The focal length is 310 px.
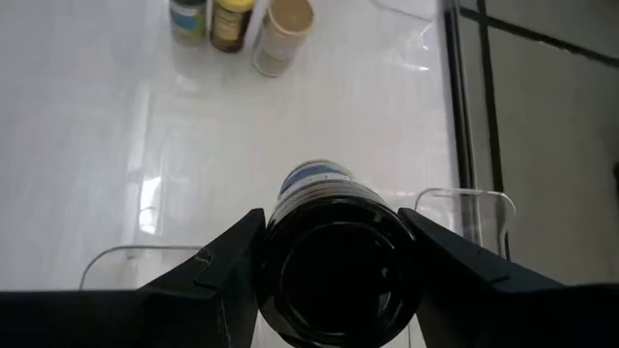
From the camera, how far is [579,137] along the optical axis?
6.737ft

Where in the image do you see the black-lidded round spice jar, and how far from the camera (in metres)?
[333, 253], 0.076 metres

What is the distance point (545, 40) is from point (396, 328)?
2.707 m

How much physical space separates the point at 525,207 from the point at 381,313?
2.107 m

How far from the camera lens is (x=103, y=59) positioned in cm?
39.0

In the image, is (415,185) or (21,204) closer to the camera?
(21,204)

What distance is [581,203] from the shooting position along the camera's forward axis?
1.956 m

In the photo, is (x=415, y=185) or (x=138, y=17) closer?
(x=138, y=17)

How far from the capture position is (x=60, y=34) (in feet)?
1.241

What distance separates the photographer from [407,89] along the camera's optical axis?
1.777 feet

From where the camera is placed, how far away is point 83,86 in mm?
378

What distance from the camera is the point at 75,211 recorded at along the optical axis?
35.5 cm

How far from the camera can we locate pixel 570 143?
2009 millimetres

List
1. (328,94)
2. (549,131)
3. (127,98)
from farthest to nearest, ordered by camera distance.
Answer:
(549,131)
(328,94)
(127,98)

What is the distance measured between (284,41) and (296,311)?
0.343 meters

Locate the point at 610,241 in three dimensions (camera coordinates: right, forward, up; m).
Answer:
(1.937, 1.991, -0.433)

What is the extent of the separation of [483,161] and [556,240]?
30.48 inches

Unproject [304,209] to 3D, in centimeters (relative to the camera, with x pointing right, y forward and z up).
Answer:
(-0.1, 7.5, -0.9)
